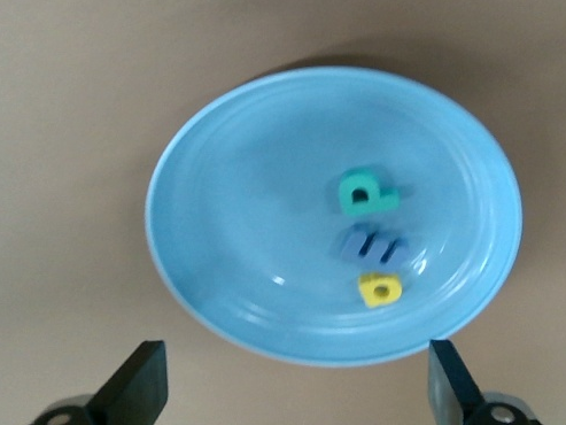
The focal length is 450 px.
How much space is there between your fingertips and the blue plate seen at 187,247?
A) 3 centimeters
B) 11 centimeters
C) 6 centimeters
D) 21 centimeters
B)
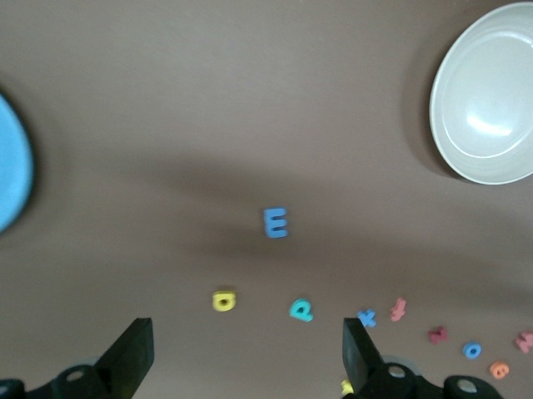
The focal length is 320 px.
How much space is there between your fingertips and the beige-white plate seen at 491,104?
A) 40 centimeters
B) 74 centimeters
A)
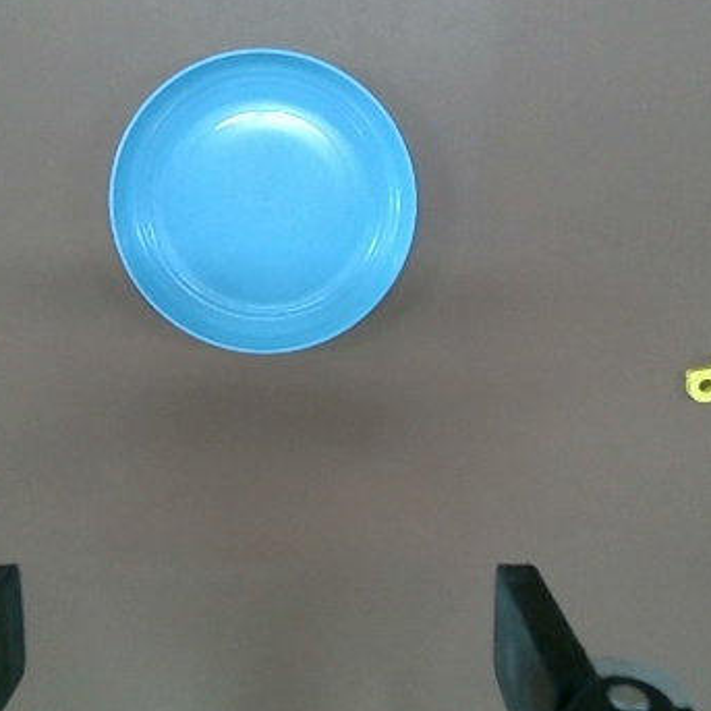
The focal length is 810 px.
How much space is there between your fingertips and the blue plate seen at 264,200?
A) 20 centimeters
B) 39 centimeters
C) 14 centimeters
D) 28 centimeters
B)
